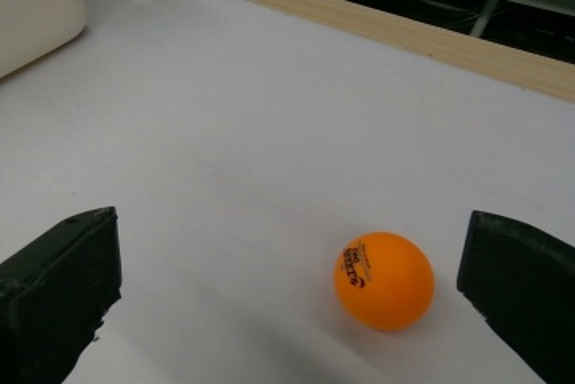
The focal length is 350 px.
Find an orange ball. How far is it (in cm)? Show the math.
Position in the image: (384, 282)
Endpoints: (334, 281), (433, 281)
Span in the image = 433 − 334 = 99 px
True span ≈ 3.8 cm
Distance from the camera = focal length × true span ÷ span in the image = 350 × 3.8 ÷ 99 = 13.4 cm
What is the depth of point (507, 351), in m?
0.146
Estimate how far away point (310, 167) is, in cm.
20.9
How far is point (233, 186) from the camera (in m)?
0.202
